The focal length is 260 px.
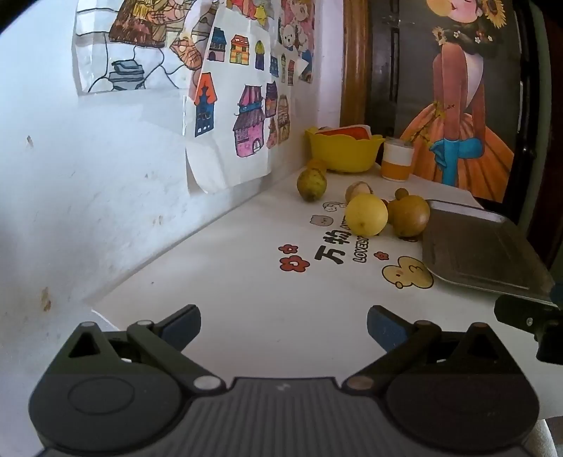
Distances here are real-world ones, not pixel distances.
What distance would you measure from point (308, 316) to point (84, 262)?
19.8 centimetres

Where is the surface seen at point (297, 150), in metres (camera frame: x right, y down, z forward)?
(0.033, -0.227, 0.613)

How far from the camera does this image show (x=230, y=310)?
0.20m

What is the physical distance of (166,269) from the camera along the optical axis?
9.51 inches

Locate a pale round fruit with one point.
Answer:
[358,191]

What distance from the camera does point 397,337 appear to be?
100 mm

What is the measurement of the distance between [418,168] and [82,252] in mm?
1080

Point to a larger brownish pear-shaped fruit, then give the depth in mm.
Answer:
[408,215], 317 mm

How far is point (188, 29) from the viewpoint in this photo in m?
0.20

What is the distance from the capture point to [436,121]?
0.81 metres

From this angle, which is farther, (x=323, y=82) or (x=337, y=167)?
(x=323, y=82)

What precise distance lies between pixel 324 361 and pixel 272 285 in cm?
9.1

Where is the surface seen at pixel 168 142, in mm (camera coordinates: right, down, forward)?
(-123, -107, 243)

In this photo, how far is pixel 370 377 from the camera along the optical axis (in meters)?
0.06

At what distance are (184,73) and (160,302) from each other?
238 mm

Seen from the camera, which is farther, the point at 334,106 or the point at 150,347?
the point at 334,106

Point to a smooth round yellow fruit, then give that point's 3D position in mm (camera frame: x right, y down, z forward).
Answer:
(366, 215), at (102, -34, 311)

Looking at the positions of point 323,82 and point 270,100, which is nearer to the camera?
point 270,100

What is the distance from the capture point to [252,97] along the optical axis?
34.7cm

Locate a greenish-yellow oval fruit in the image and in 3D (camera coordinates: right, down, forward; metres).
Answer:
(310, 183), at (0.045, -0.099, 0.421)

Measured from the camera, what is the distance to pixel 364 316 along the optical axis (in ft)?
0.67
